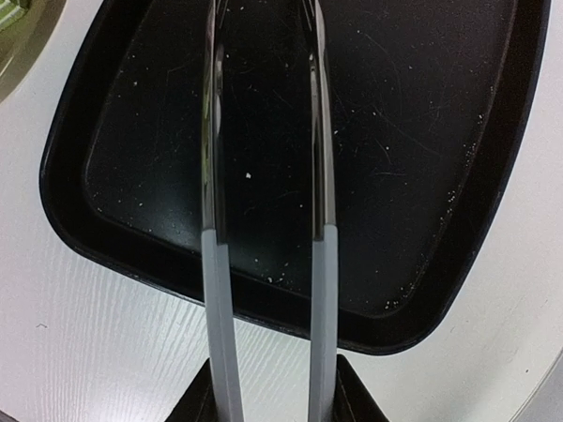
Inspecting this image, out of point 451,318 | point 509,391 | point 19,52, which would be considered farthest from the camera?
point 509,391

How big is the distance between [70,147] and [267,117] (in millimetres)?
105

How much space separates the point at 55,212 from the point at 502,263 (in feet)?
0.958

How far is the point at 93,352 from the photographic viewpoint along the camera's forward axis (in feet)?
0.584

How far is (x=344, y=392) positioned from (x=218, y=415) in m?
0.034

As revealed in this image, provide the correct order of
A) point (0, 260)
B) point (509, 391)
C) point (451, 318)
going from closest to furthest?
point (0, 260)
point (451, 318)
point (509, 391)

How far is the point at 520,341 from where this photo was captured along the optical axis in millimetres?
222

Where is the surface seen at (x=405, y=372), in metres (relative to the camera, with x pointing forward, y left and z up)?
(0.208, -0.093, -0.121)

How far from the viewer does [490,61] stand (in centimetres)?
16.8

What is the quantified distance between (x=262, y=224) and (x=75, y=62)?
0.422 feet

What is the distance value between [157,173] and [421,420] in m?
0.287

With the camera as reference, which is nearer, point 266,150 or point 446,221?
point 266,150

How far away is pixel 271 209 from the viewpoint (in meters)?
0.171

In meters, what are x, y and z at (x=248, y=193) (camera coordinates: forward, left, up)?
(0.168, 0.017, 0.009)

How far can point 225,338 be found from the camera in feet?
0.218

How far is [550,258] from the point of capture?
20.7 centimetres

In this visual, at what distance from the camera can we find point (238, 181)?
166 millimetres

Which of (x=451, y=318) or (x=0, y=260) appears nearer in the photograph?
(x=0, y=260)

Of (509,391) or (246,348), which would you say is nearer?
(246,348)

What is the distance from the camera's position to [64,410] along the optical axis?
187 mm

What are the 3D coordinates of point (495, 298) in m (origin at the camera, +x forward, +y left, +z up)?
(0.206, -0.166, -0.068)

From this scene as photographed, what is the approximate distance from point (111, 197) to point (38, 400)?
0.202 meters

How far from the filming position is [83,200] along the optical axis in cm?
15.7
